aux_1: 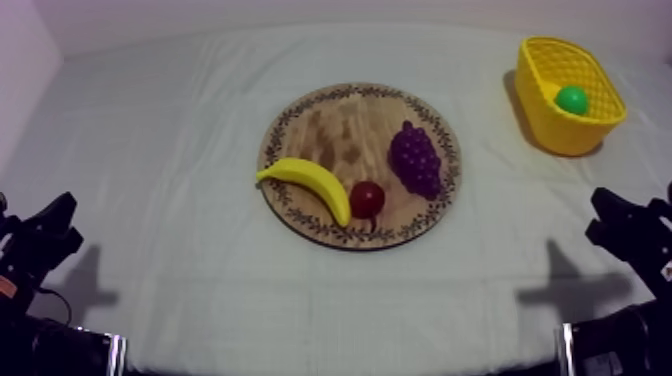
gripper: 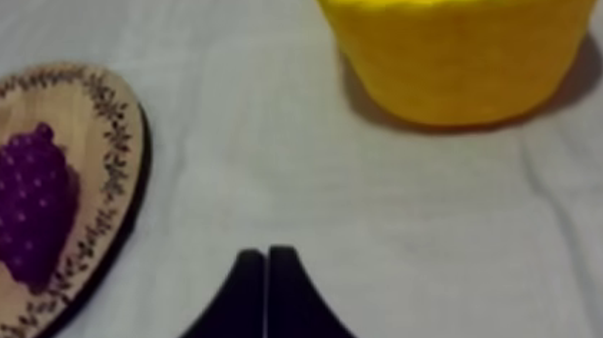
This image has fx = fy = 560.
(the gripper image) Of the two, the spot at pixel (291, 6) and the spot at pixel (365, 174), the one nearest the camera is the spot at pixel (365, 174).
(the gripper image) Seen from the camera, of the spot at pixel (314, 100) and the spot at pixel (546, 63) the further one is the spot at pixel (314, 100).
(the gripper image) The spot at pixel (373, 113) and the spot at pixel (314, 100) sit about 4.5 cm from each other.
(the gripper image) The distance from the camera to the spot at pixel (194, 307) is 29.8 cm.
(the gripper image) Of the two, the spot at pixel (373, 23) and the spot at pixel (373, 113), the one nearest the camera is the spot at pixel (373, 23).
